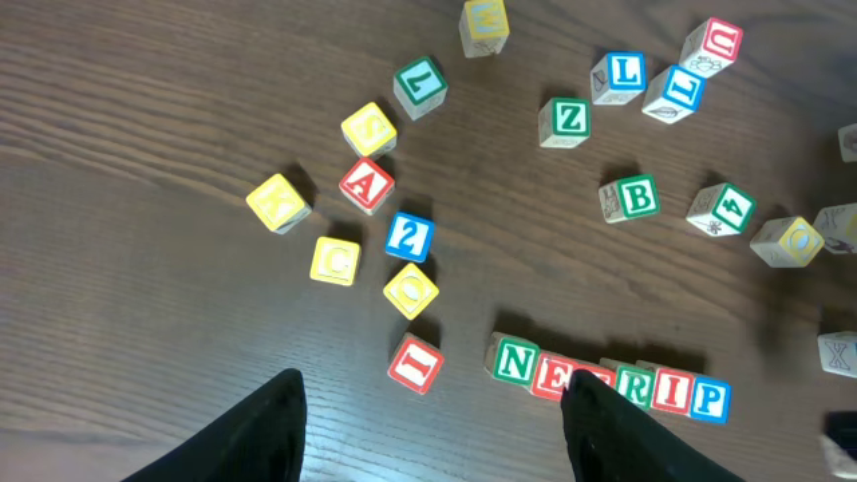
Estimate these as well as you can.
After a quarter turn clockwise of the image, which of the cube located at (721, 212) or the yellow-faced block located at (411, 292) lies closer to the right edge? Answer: The cube
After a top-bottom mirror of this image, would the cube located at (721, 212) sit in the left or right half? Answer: Right
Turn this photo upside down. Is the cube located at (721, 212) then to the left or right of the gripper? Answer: Left
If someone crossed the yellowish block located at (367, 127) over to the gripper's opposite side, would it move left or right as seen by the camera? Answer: Right
